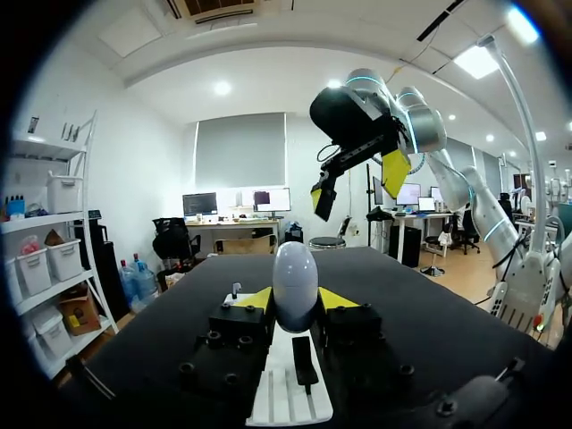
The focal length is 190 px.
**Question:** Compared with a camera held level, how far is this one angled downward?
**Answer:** Approximately 4 deg.

